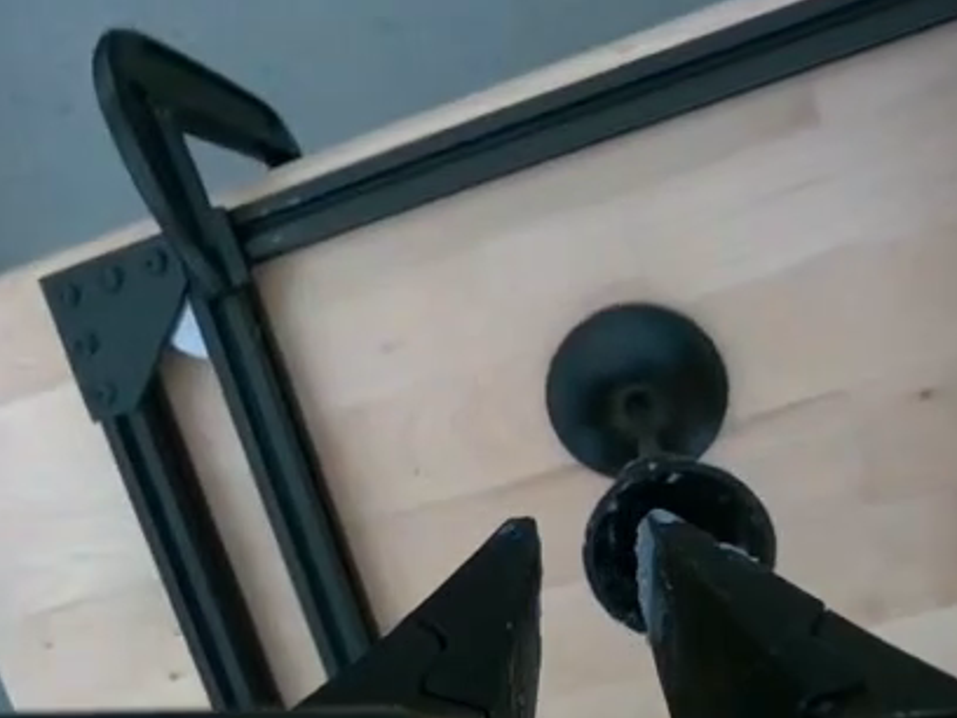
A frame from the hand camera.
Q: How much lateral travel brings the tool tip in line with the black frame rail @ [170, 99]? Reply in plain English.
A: The side offset from the fingertips to the black frame rail @ [170, 99] works out to 12.9 cm to the left.
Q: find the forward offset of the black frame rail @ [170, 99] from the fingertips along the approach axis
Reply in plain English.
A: The gripper's remaining advance to be level with the black frame rail @ [170, 99] is 18.3 cm.
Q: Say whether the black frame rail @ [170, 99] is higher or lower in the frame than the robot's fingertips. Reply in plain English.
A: In the frame, the black frame rail @ [170, 99] appears higher than the robot's fingertips.
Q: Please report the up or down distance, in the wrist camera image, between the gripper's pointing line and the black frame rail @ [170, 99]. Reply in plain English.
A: In the eye-in-hand camera, the up/down gap between the gripper's aim and the black frame rail @ [170, 99] is 6.7 cm up.
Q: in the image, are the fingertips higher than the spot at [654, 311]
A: No.
